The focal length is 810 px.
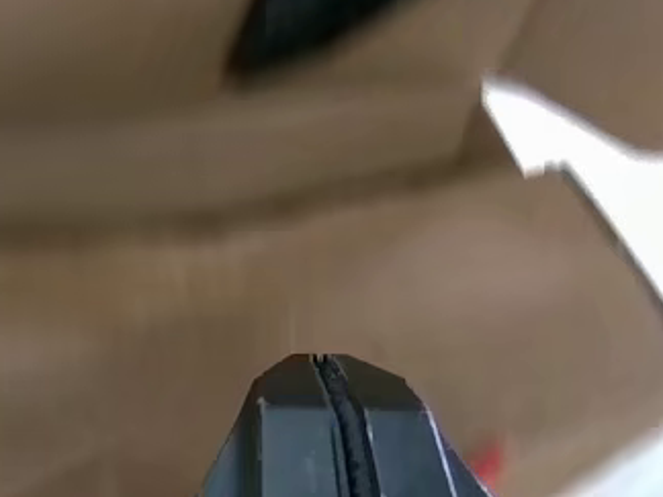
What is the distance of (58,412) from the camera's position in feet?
0.36

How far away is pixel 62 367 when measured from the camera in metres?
0.12

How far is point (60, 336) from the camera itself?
0.12 m

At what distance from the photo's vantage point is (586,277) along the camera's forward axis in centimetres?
16.5

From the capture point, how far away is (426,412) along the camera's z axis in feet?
0.24

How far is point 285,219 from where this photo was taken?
5.97 inches

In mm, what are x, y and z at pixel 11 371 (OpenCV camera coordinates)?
(-47, 18, 113)

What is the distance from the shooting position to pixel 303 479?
6.4cm

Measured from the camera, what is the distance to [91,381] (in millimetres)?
115

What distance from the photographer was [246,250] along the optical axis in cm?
14.1
